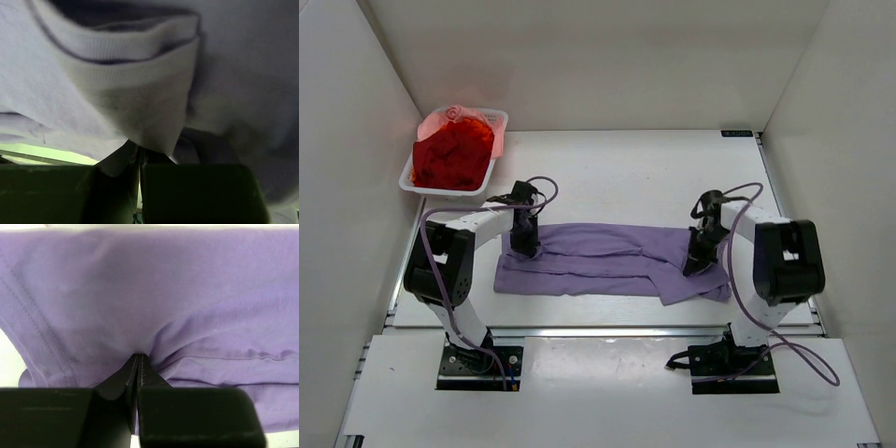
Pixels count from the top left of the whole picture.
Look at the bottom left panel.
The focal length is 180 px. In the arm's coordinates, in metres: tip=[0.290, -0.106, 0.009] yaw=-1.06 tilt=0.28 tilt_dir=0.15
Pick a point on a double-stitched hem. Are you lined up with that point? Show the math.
Double-stitched hem: pixel (45, 340)
Spot straight below the gripper: (139, 356)
Error right in the picture ≈ -0.070 m
Error up in the picture ≈ 0.020 m
Picture right, in the arm's axes = (cos(yaw), sin(yaw)) = (cos(-1.06), sin(-1.06)) = (0.489, -0.872)
Picture up, in the arm's axes = (-sin(yaw), cos(yaw)) = (0.872, 0.489)
Move = error right × picture right + error up × picture up = -0.070 × (0.489, -0.872) + 0.020 × (0.872, 0.489) = (-0.017, 0.071) m
Goal = tip + move = (0.290, -0.106) + (-0.017, 0.071) = (0.273, -0.035) m
Distance to move = √((-0.017)² + 0.071²) = 0.073 m
Lined up (within 0.02 m)? 0.073 ≥ 0.02, so no
